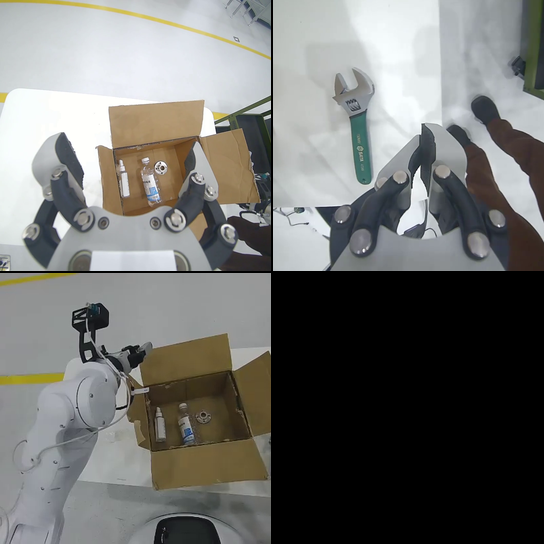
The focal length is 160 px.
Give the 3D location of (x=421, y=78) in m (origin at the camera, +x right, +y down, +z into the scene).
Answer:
(0.013, -0.057, 0.156)

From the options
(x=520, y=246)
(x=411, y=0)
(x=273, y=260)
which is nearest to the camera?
(x=411, y=0)

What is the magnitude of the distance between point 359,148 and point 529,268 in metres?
0.41

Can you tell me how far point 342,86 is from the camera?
16.1 cm

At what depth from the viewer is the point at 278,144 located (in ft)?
0.69

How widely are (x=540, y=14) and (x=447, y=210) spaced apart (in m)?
0.74

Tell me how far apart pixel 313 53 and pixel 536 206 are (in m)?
1.62

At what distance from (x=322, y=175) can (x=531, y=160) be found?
0.57 metres

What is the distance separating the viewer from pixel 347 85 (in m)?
0.17

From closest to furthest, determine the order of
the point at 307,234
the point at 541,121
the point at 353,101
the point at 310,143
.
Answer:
1. the point at 353,101
2. the point at 310,143
3. the point at 541,121
4. the point at 307,234

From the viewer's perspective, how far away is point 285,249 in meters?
1.65

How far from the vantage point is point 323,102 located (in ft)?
0.58

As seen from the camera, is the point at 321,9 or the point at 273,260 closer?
the point at 321,9

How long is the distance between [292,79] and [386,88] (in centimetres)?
9.7

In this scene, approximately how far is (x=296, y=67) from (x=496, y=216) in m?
0.21

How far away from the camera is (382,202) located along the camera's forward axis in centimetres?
7.6

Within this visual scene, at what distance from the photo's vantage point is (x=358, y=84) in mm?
159

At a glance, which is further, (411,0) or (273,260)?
(273,260)

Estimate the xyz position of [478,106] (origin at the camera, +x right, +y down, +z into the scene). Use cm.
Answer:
(34.6, -14.7, 75.0)

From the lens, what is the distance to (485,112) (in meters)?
0.75

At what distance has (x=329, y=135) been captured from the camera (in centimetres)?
19.8

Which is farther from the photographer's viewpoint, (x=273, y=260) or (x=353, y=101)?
(x=273, y=260)

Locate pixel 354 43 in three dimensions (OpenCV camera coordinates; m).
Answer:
(-0.050, -0.084, 0.145)
